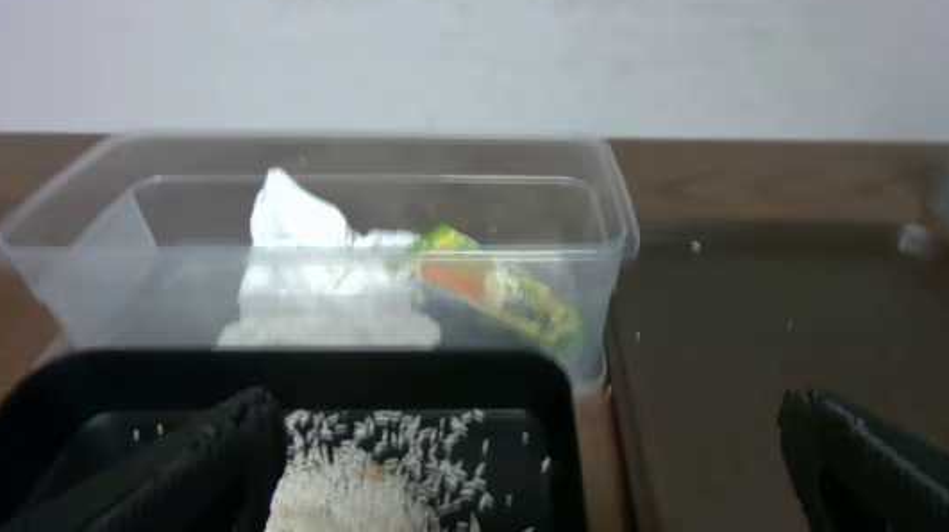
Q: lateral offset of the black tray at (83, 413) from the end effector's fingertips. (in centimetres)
23.6 centimetres to the left

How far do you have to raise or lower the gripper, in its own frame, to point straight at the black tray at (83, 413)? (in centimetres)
15.8 centimetres down

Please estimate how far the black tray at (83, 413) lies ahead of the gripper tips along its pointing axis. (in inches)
6.1 inches

